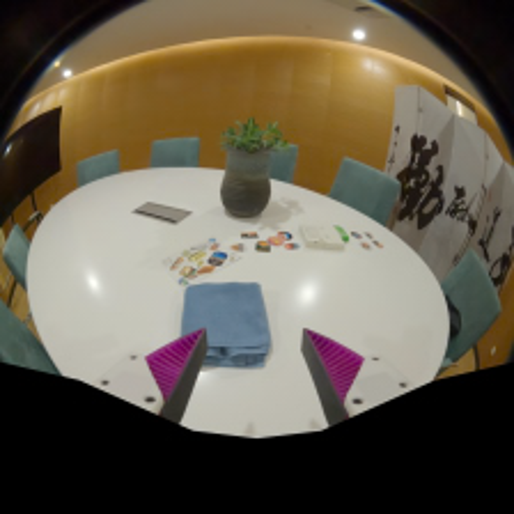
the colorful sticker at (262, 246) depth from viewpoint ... 667mm
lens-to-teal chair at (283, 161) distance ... 1488mm
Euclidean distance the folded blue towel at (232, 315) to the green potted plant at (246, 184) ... 479mm
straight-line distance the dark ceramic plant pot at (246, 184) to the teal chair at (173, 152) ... 1328mm
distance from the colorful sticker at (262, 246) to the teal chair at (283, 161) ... 1115mm
